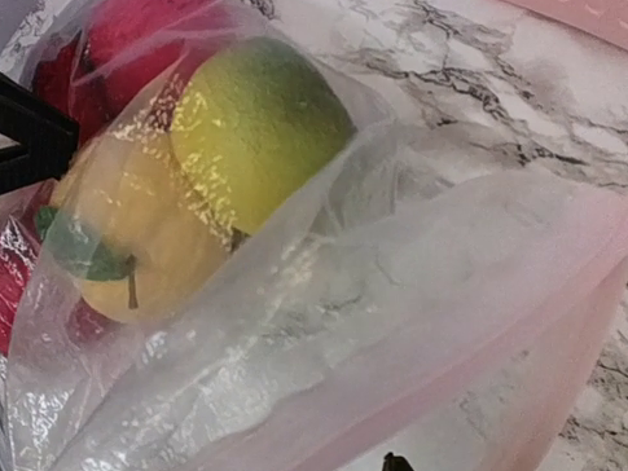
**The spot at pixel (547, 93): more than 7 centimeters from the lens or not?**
yes

